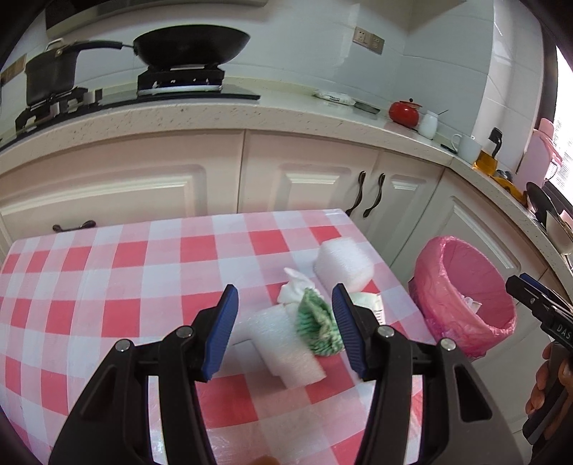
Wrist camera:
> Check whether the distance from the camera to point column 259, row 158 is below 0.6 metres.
Yes.
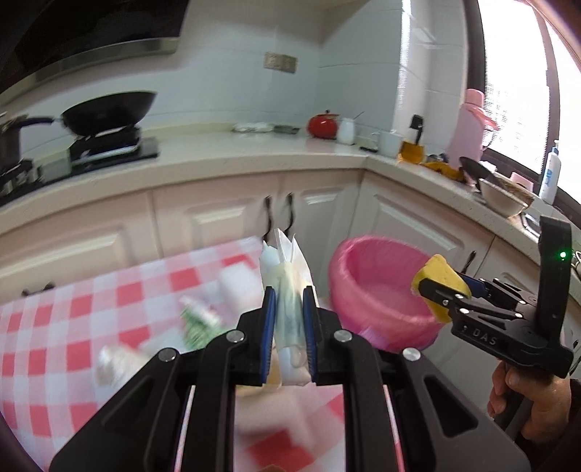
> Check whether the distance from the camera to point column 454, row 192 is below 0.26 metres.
No.
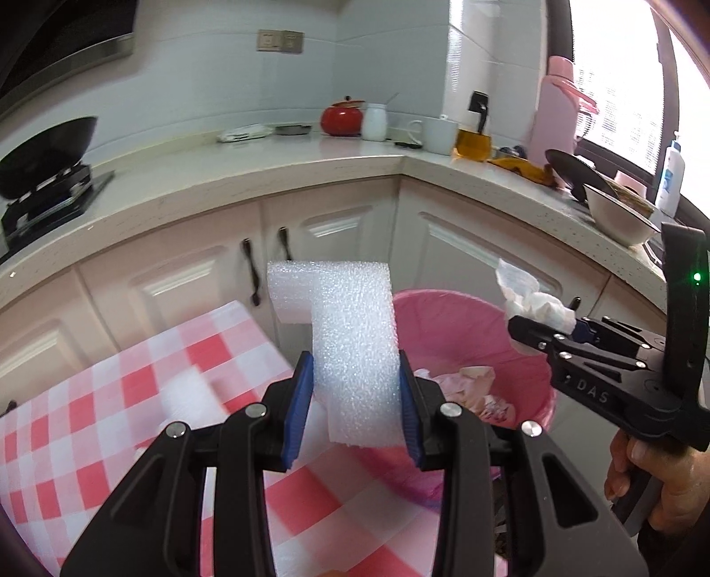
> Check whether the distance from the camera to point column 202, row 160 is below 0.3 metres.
No.
